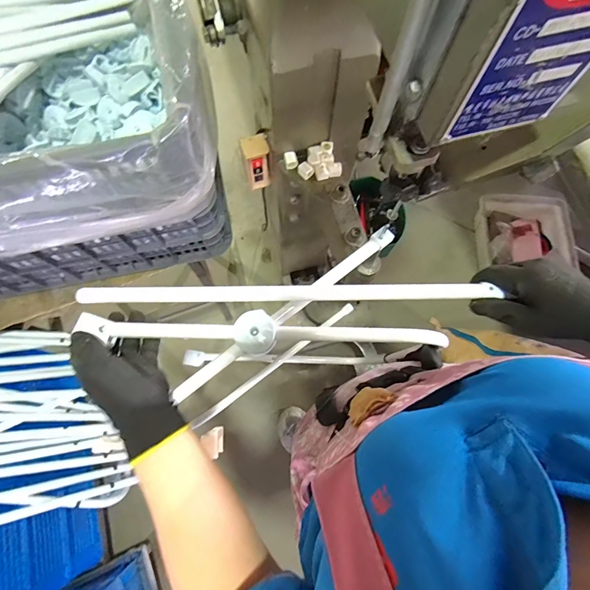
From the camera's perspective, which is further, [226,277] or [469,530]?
[226,277]

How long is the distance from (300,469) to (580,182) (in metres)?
0.817

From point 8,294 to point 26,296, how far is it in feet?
0.108

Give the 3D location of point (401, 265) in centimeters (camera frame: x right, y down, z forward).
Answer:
(40.9, -11.5, 137.0)

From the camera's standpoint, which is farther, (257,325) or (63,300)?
(63,300)

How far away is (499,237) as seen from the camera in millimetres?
1516

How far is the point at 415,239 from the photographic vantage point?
1.421 metres

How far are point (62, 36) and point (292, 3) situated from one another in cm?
42.8

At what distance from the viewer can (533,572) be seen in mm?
145

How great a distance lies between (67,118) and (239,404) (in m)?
1.040

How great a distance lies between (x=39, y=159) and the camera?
1.417 feet

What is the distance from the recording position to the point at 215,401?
4.839 feet

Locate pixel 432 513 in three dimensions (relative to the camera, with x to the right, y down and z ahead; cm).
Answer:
(6.8, 10.8, 17.6)

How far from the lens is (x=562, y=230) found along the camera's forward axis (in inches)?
65.59

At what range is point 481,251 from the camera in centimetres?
154.8

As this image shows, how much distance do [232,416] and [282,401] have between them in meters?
0.200

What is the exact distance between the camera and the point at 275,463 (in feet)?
4.304

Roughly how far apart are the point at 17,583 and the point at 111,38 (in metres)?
1.198

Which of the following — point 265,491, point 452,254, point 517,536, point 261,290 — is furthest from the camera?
point 452,254

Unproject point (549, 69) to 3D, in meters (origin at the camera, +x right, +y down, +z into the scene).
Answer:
(0.128, -0.114, 0.179)

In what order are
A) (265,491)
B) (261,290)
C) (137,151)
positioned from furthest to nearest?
(265,491), (137,151), (261,290)

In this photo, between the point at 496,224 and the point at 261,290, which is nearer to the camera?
the point at 261,290

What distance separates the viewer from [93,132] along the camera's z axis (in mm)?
604
